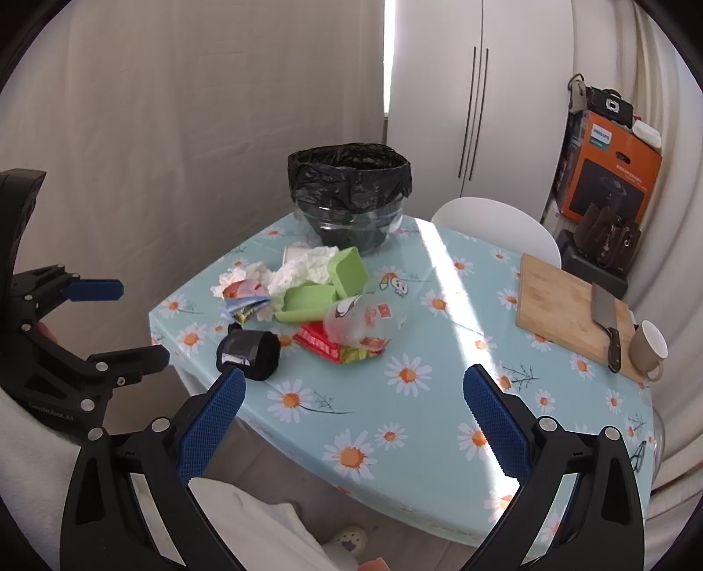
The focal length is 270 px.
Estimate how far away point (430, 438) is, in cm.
28.1
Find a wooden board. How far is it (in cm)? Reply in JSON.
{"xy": [555, 300], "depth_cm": 43.4}
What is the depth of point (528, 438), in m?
0.060
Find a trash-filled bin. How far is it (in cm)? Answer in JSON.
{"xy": [350, 191], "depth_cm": 42.3}
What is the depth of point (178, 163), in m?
0.527
